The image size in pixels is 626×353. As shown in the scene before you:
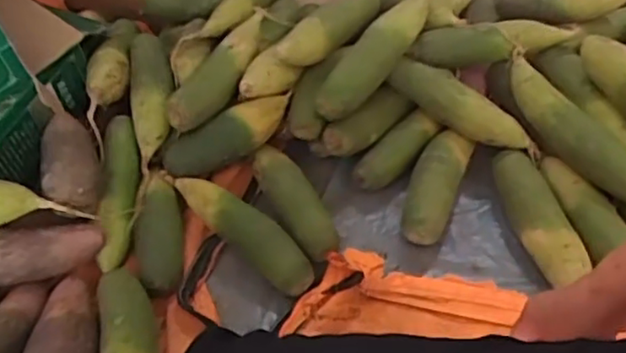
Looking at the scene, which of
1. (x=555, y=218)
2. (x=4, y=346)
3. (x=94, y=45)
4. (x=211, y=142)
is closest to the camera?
(x=4, y=346)

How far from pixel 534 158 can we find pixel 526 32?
16.5 centimetres

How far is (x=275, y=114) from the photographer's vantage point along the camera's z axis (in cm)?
86.3

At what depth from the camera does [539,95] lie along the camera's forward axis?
0.818 m

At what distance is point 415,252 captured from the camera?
808 mm

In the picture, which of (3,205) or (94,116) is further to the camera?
(94,116)

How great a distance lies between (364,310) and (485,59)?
374 mm

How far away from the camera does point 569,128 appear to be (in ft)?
2.610

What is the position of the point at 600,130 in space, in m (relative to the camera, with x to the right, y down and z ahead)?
(0.347, -0.056, 0.797)

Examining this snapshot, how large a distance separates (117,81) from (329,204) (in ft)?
1.062

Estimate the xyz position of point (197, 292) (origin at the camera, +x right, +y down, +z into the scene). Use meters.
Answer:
(-0.135, 0.136, 0.770)

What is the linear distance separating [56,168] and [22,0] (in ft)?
0.979

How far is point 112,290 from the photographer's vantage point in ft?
2.361

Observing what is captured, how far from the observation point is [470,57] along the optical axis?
2.910 feet

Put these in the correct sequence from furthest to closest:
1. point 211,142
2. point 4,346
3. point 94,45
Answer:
point 94,45
point 211,142
point 4,346

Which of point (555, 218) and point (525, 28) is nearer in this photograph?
point (555, 218)

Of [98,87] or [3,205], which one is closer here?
[3,205]

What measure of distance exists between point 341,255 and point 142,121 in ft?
1.008

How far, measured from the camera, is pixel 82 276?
76.6cm

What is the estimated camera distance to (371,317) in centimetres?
77.8

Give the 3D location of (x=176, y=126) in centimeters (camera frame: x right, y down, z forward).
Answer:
(-17.2, -6.3, 83.2)

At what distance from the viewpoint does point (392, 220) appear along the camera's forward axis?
851 mm

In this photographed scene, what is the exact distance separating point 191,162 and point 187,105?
0.075 meters
